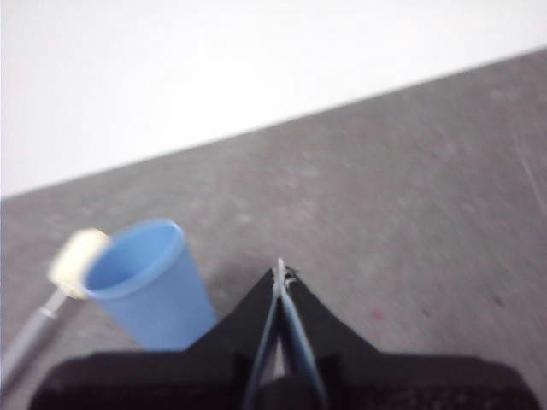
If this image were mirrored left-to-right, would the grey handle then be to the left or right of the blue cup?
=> right
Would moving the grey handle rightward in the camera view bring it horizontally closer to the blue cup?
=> yes
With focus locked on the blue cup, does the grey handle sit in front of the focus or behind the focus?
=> behind the focus
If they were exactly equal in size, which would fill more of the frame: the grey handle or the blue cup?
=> the blue cup
